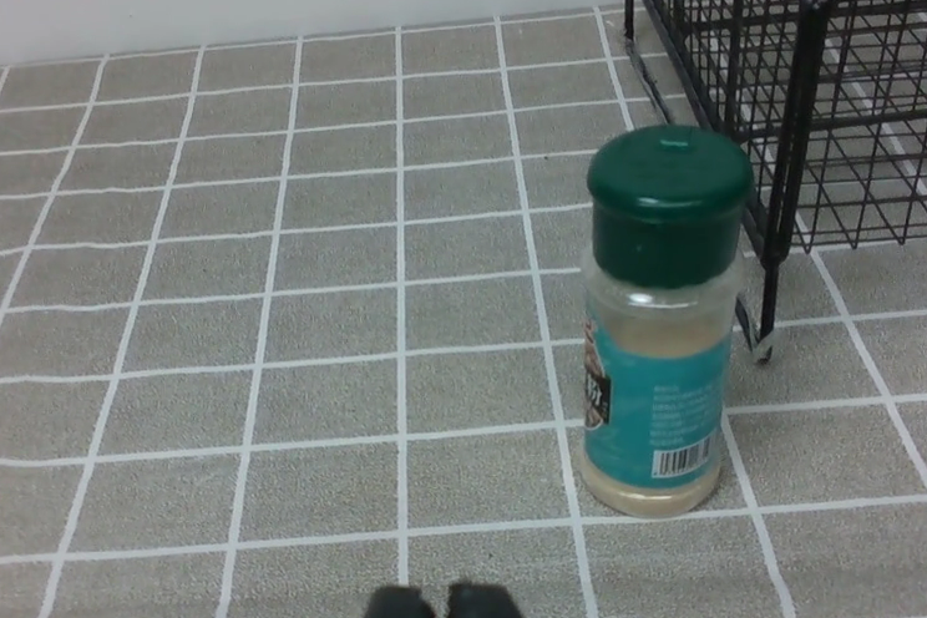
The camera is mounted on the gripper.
For a two-finger grasp, how wide is the jar?
approximately 0.035m
Could you tell me how long the jar is in the real world?
approximately 0.106m
